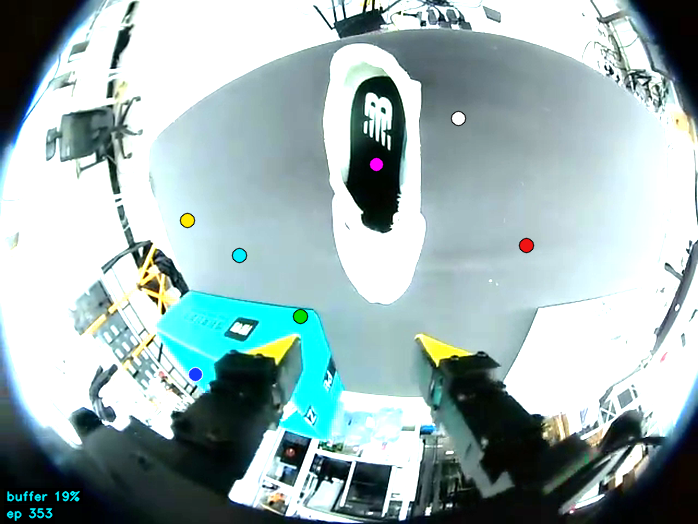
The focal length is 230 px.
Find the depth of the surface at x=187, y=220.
roughly 38.5 centimeters

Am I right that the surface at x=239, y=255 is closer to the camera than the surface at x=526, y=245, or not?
no

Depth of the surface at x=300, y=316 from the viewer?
roughly 38.7 centimeters

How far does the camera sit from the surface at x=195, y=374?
roughly 47.5 centimeters

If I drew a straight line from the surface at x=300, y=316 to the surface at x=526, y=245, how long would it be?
roughly 38.0 centimeters

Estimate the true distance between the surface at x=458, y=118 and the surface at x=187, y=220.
roughly 51.0 centimeters

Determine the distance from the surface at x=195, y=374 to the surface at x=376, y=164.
roughly 69.4 centimeters

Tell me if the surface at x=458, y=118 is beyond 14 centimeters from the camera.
yes

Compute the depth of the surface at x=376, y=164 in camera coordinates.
roughly 22.1 centimeters

